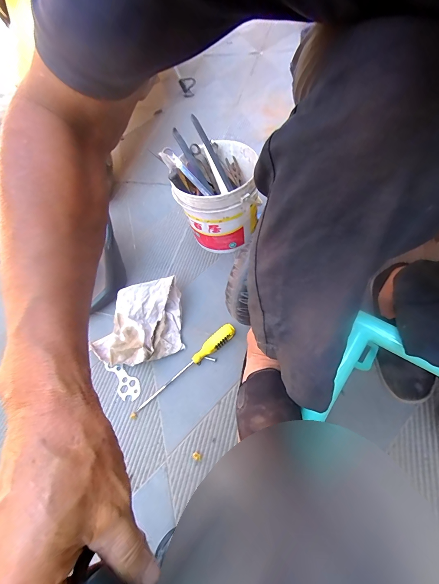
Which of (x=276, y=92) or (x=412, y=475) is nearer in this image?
(x=412, y=475)

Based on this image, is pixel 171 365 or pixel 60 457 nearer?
pixel 60 457

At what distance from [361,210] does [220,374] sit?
0.47m

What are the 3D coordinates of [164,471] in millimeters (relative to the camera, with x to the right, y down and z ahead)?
(-97, 317, 492)

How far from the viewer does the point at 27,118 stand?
195mm

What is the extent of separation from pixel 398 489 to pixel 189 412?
36.2 centimetres

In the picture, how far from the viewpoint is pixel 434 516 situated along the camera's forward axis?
412 millimetres

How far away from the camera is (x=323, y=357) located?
26.1cm

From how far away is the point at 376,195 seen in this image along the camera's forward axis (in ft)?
0.50

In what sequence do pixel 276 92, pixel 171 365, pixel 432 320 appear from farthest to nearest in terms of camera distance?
1. pixel 276 92
2. pixel 171 365
3. pixel 432 320

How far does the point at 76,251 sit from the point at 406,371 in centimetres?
53.5

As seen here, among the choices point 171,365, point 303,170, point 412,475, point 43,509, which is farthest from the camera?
point 171,365

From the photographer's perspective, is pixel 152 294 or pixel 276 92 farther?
pixel 276 92

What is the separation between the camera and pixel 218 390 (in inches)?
21.73

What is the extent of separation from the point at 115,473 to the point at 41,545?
0.04 metres

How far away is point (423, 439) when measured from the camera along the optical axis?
0.46 metres

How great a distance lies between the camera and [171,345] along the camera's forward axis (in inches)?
23.35

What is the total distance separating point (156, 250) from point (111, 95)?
604 mm

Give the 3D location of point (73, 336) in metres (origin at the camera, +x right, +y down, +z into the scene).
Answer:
(-0.091, 0.028, 0.174)

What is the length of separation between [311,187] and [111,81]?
15.5 centimetres

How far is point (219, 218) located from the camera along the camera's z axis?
0.61 meters

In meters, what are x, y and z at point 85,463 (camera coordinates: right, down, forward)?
(-0.070, 0.090, 0.146)

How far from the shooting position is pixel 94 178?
0.762 feet
